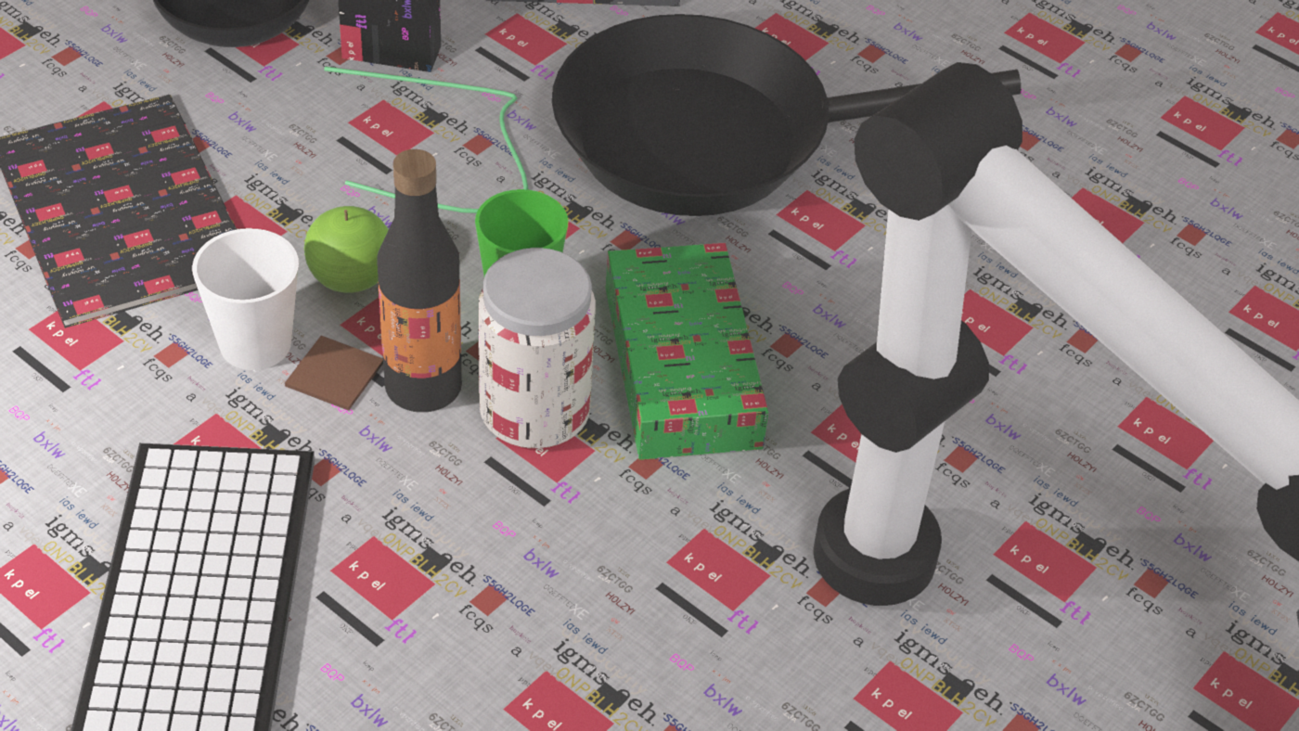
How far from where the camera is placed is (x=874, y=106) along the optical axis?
1.810 metres

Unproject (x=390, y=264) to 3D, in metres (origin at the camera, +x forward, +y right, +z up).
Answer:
(1.507, -0.187, 0.073)

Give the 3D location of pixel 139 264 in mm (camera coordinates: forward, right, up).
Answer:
(1686, -411, 81)

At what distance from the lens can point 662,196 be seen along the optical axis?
1.732 m

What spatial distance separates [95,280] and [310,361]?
0.635 ft

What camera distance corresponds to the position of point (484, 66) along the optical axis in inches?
74.41

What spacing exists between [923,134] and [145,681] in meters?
0.642

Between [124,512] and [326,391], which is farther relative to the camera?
[326,391]

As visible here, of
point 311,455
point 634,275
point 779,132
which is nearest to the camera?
point 311,455

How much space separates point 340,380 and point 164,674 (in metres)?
0.297

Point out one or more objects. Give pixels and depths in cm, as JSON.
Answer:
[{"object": "tile", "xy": [334, 372], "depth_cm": 162.7}, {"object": "pan", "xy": [700, 111], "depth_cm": 185.8}]

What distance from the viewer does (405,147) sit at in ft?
5.944

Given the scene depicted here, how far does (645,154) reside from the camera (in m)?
1.816

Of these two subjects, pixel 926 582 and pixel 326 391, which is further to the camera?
pixel 326 391

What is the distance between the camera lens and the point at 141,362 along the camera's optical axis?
1.629m

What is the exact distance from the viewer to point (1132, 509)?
158.3 cm

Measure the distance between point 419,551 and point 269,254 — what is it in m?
0.273

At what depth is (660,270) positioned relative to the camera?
1.664 metres
